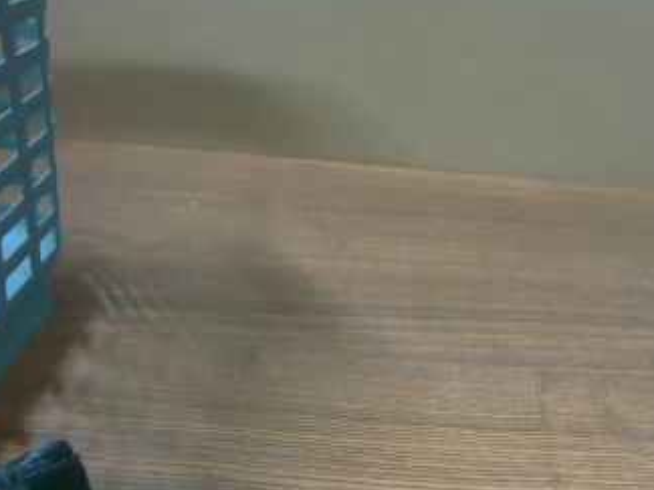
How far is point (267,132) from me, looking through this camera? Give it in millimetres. 640
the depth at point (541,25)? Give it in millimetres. 544
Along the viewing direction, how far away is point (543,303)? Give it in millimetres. 433
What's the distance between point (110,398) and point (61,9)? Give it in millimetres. 400
